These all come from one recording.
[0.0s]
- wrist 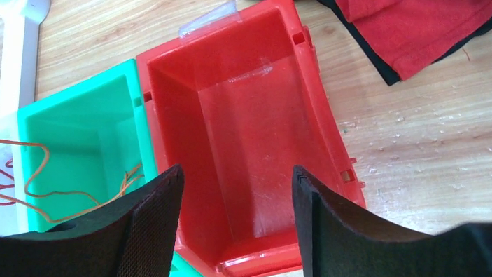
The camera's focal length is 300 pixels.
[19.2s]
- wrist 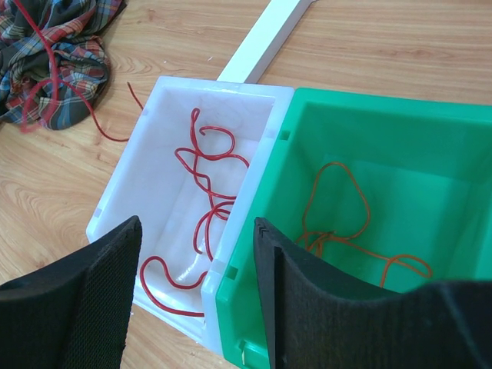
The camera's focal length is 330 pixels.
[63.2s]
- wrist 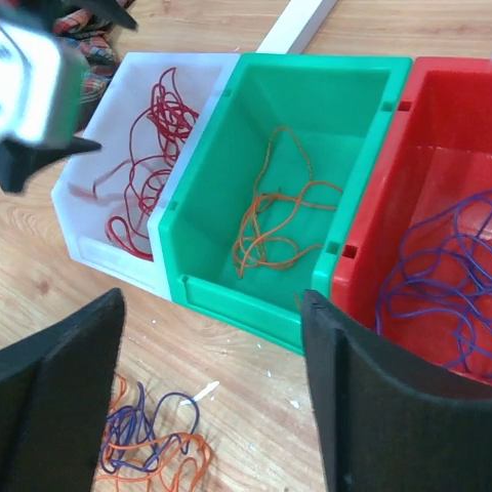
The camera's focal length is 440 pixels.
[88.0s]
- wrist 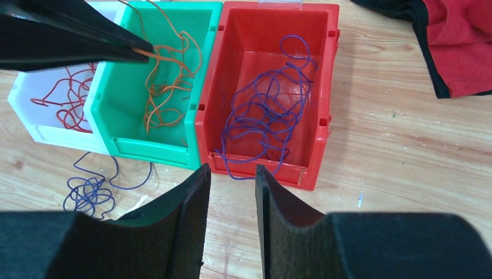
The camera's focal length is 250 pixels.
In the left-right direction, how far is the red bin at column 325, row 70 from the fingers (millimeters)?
right by 80
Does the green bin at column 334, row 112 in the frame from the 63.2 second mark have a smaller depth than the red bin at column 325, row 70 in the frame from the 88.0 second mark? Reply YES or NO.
NO.
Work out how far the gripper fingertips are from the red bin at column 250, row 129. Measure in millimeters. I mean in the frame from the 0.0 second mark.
122
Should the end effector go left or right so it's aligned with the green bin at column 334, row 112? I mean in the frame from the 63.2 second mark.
right
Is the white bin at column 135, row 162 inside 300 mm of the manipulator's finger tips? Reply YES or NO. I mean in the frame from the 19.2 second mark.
YES.
